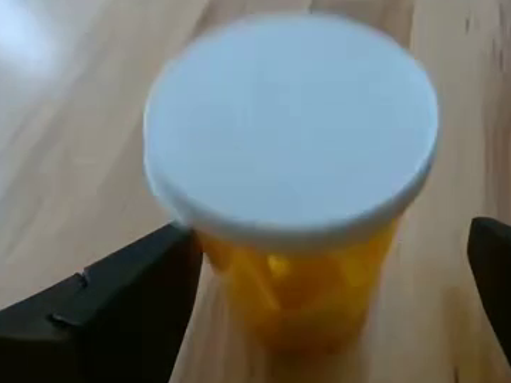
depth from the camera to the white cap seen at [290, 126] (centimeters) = 7
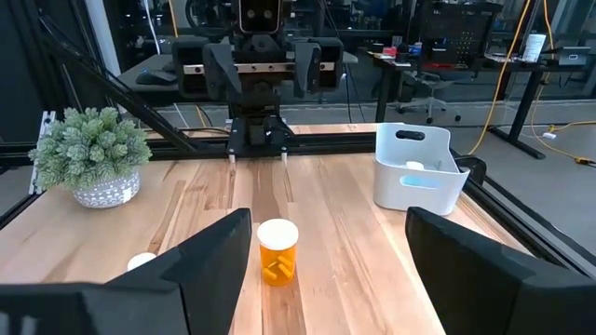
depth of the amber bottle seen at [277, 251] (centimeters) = 32
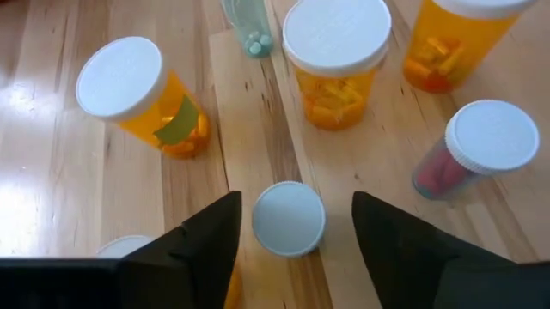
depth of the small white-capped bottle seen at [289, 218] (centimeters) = 9
